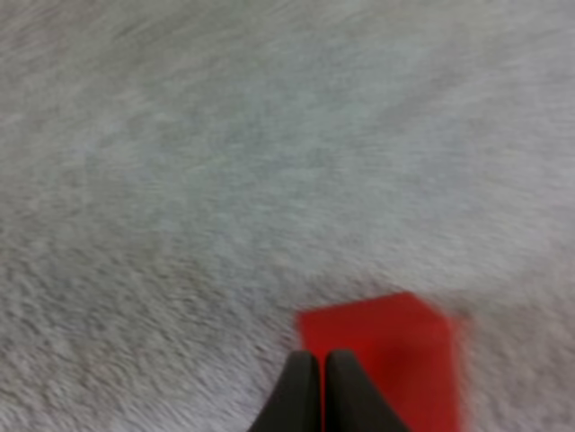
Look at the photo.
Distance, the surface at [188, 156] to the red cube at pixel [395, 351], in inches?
Roughly 3.3 in
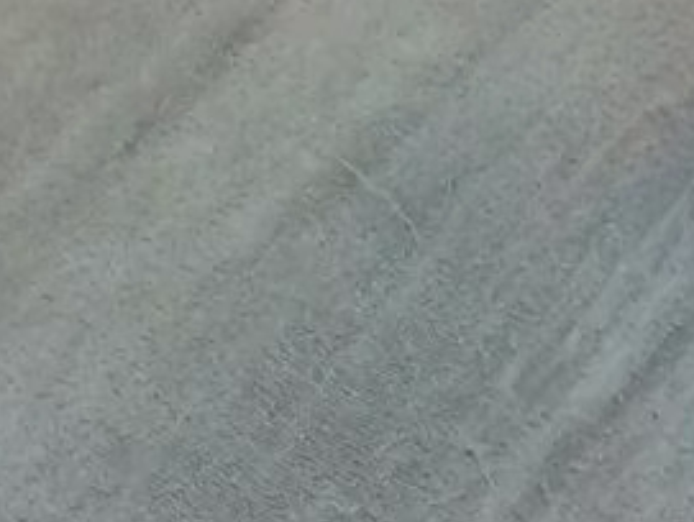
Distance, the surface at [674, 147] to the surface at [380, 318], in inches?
Roughly 5.2 in
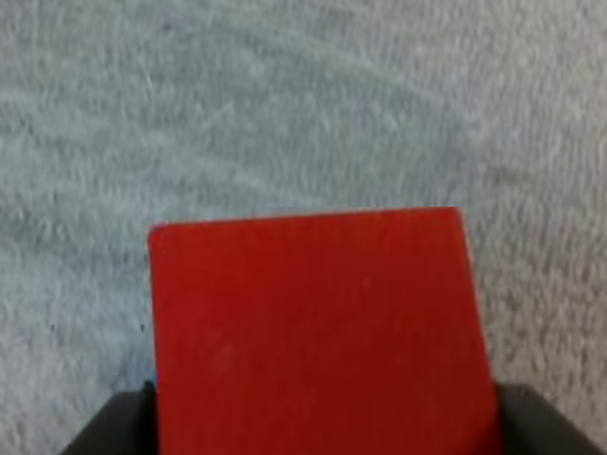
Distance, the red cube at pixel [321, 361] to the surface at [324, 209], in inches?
Roughly 4.2 in
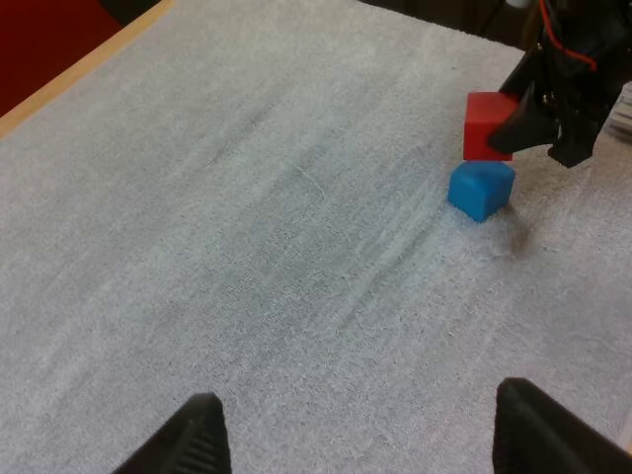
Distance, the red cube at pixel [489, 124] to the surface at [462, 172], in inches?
Roughly 2.9 in
